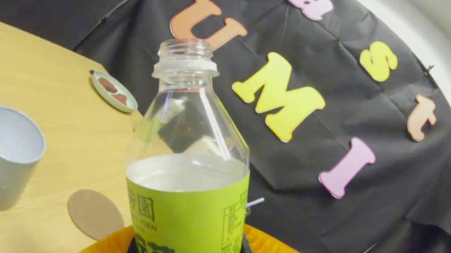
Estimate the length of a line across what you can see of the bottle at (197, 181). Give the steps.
True span ≈ 5.5 cm
Endpoints: (127, 181), (247, 181)
Apparent span = 247 - 127 = 120 px
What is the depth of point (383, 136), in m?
0.699
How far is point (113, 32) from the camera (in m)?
1.000
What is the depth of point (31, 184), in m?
0.258
